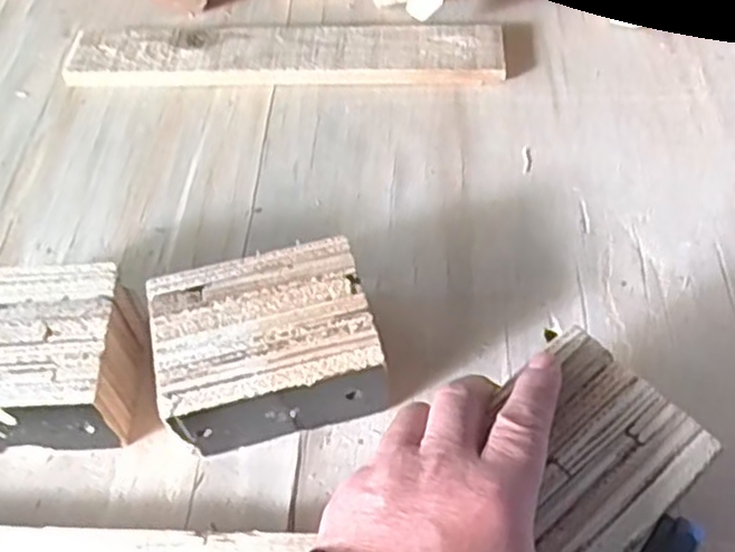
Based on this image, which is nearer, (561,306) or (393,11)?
(561,306)

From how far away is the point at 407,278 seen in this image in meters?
0.509

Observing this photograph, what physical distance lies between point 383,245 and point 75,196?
0.803ft

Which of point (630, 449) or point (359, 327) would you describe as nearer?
point (630, 449)

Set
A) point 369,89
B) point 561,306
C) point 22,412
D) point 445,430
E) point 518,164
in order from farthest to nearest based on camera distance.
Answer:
point 369,89 > point 518,164 > point 561,306 > point 22,412 > point 445,430

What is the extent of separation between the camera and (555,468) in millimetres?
347

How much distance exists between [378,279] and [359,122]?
0.160m

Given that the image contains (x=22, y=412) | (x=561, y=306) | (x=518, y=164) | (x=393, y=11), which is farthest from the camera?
(x=393, y=11)

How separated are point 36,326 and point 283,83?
0.304 metres

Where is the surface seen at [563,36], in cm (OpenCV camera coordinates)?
(16.7, -20.5, 65.1)

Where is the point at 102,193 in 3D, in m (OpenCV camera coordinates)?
(-0.203, -0.063, 0.583)

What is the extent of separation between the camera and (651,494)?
1.107ft

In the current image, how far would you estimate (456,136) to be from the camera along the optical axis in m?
0.587

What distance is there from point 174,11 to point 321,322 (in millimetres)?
438

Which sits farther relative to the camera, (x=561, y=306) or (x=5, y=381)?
(x=561, y=306)

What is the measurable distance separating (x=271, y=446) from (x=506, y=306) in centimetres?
17.1

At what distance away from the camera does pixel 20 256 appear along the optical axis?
551 mm

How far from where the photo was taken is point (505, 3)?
0.684 metres

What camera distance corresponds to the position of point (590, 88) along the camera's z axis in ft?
1.999

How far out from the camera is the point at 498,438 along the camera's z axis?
32.5cm

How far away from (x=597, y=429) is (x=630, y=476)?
2.5 cm

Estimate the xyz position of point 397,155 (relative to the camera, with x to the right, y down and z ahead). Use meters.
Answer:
(0.023, -0.091, 0.580)

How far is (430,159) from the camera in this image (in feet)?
1.883
